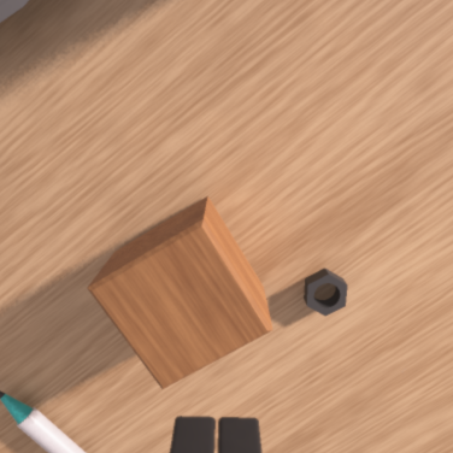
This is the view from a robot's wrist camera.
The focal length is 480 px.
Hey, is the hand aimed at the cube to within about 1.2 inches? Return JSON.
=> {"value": true}
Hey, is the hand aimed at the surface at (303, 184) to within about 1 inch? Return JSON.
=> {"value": false}
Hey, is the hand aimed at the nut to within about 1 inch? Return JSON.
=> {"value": false}
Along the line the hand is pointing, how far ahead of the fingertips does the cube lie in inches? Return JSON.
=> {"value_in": 2.0}
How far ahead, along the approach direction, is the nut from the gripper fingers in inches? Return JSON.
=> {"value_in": 3.6}
